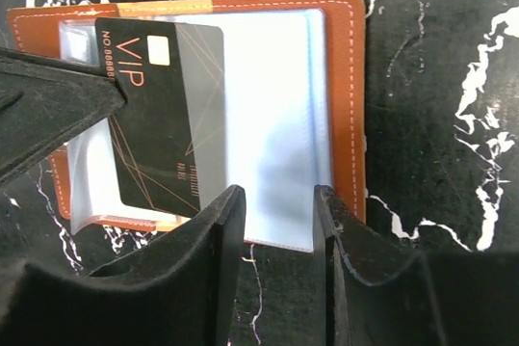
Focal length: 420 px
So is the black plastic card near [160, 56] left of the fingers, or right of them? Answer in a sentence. Compared with the jaws, the black plastic card is off to the left.
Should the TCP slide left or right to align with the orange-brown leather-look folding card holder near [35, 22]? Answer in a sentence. For alignment with the orange-brown leather-look folding card holder, the direction of travel is left.
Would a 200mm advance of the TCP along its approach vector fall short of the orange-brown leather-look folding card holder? no
